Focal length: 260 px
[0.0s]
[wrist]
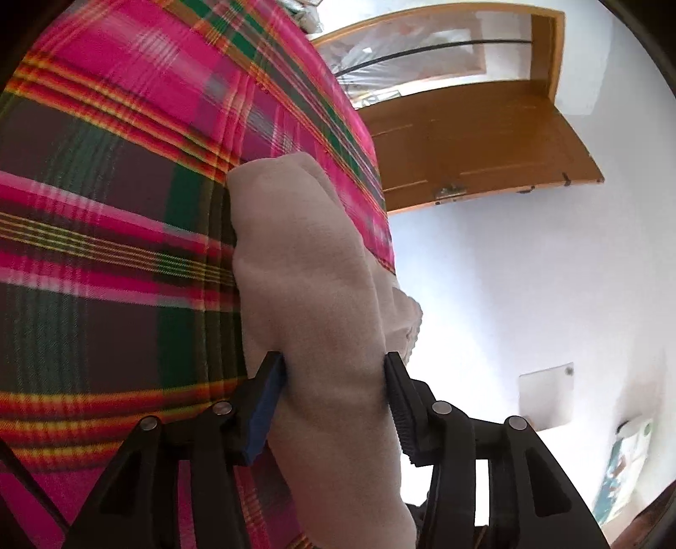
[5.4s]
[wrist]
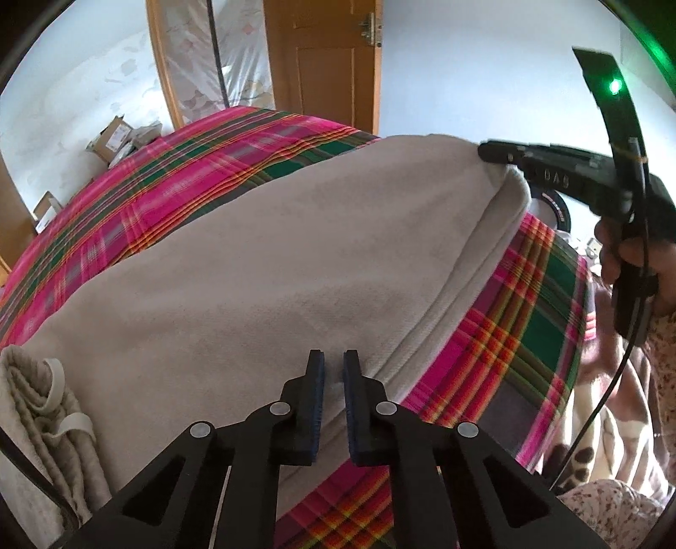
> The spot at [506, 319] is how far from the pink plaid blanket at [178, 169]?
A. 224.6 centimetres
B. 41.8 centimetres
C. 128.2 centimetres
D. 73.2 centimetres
B
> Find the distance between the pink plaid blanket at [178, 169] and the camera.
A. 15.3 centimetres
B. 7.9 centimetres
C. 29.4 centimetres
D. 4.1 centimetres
C
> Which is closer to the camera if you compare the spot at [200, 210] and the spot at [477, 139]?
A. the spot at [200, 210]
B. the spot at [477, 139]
A
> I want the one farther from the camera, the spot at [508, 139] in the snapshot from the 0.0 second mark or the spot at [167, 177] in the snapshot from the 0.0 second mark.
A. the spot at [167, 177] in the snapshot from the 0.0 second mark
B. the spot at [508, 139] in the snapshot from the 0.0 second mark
B
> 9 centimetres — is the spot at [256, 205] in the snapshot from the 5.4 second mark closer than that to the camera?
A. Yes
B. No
B
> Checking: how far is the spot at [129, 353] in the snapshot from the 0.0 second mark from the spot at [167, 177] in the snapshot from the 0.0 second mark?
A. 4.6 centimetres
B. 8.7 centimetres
B
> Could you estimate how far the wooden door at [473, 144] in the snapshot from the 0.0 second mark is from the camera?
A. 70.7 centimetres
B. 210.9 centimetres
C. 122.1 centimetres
C
